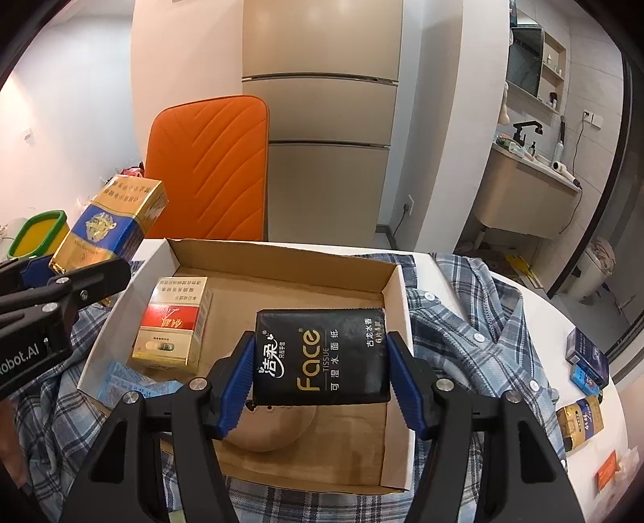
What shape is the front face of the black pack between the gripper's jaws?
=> Rectangle
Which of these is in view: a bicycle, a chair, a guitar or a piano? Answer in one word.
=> Chair
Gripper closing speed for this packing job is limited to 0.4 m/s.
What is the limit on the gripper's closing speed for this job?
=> 0.4 m/s
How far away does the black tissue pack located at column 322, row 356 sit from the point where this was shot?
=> 10.4 cm
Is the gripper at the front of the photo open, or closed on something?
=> Closed on a black pack
